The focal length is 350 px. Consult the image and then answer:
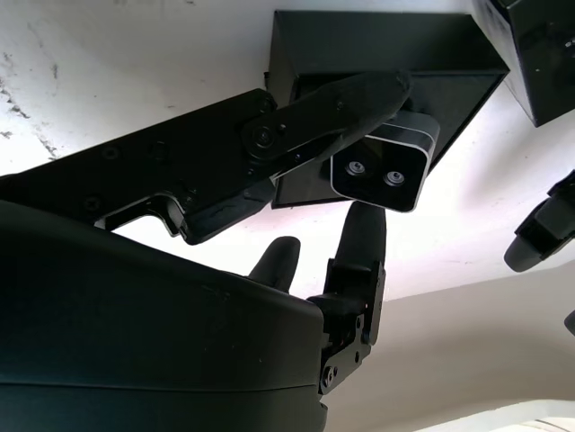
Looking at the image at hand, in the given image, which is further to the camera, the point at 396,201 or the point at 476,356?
the point at 476,356

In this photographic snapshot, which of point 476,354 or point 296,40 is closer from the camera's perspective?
point 296,40

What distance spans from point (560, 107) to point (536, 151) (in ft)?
0.483

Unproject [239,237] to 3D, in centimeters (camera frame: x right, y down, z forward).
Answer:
(-4.9, 1.8, 30.8)

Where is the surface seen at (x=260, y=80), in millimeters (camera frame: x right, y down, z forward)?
(-16, -63, 162)

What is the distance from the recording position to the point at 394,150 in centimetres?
13.6

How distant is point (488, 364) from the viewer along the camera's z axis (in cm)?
95.2

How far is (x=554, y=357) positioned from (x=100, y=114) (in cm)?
121.3

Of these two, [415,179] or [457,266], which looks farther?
[457,266]

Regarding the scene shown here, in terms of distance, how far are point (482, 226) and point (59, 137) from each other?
435 millimetres

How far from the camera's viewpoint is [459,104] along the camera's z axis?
0.488ft

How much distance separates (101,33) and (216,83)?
4.7 centimetres

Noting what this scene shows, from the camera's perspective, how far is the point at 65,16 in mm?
120

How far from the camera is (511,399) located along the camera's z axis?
900 millimetres

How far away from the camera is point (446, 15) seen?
150mm

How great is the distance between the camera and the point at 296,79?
0.119 m

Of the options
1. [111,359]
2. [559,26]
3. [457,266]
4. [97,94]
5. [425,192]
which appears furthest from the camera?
[457,266]

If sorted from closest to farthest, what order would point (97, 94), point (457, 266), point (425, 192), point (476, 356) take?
1. point (97, 94)
2. point (425, 192)
3. point (457, 266)
4. point (476, 356)

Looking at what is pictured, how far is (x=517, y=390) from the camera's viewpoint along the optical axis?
3.006ft

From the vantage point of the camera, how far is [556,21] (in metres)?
0.117

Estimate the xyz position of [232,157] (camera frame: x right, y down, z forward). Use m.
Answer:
(-0.015, -0.014, 0.086)

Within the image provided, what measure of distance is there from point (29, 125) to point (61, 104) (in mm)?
20

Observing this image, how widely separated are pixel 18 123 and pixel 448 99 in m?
0.184
